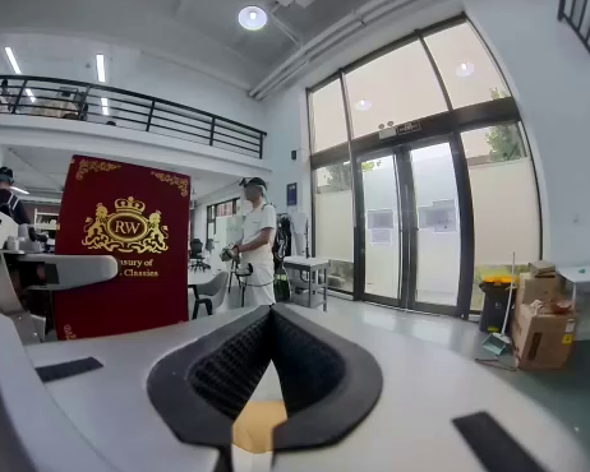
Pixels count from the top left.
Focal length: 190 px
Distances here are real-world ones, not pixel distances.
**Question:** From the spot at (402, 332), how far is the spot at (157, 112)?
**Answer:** 5.35 m.

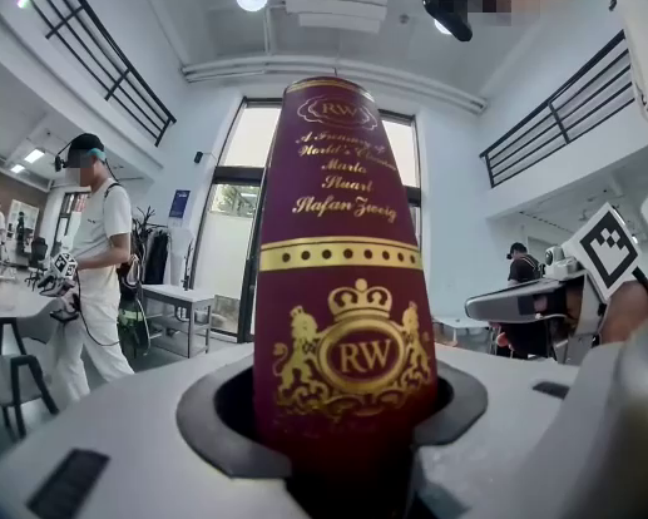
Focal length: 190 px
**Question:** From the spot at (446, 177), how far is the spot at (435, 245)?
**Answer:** 1.28 m.

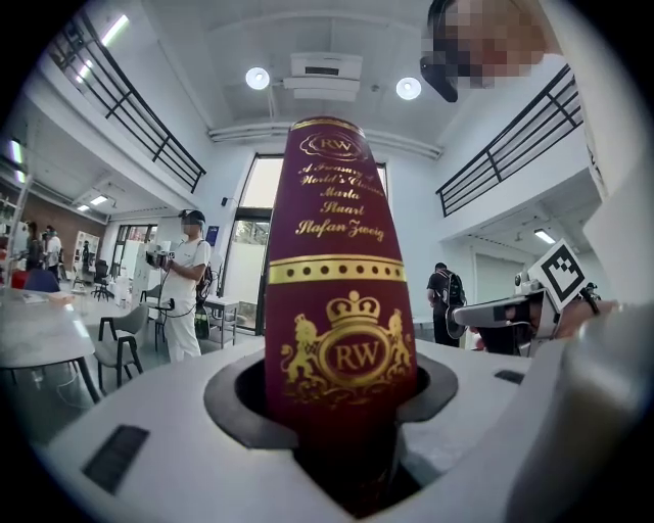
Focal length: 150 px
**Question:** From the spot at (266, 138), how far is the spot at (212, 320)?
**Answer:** 4.50 m.

